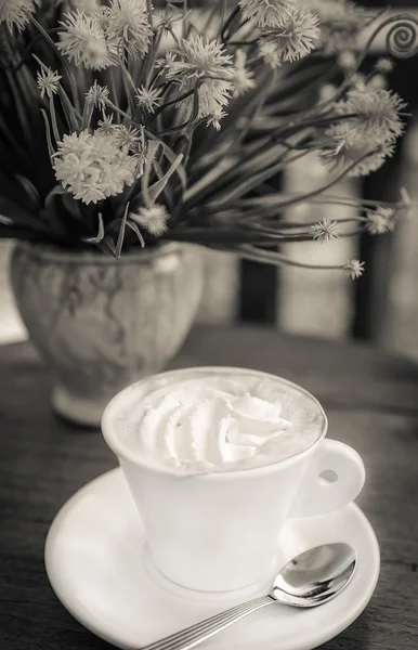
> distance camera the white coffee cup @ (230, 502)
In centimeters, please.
around 44.4 cm
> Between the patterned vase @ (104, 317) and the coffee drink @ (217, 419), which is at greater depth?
the patterned vase
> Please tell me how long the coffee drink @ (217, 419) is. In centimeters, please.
around 8.9 cm
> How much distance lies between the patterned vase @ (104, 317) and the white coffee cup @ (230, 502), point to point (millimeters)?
around 184 mm
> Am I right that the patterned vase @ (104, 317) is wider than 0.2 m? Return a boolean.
false
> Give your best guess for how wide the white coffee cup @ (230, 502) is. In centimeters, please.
around 9.2 cm
